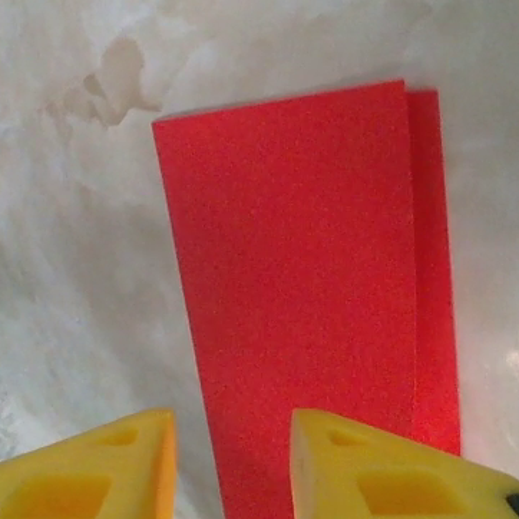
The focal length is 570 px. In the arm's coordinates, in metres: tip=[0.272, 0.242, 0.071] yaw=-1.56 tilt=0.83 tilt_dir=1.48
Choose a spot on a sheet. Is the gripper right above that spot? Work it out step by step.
Sheet: at (303, 290)
Spot straight below the gripper: (423, 310)
Error right in the image ≈ -0.035 m
Error up in the image ≈ -0.009 m, after correcting for the viewing angle (in raw pixels, the point is above the landing spot)
Image right, in the arm's axes = (cos(yaw), sin(yaw)) = (cos(-1.56), sin(-1.56)) = (0.011, -1.000)
Image up, in the arm's axes = (-sin(yaw), cos(yaw)) = (1.000, 0.011)
Move = error right × image right + error up × image up = -0.035 × (0.011, -1.000) + (-0.009) × (1.000, 0.011) = (-0.009, 0.035) m
New position = tip + move = (0.272, 0.242) + (-0.009, 0.035) = (0.263, 0.277) m
Distance to move = √((-0.009)² + 0.035²) = 0.036 m
Lined up (within 0.02 m)? 0.036 ≥ 0.02, so no
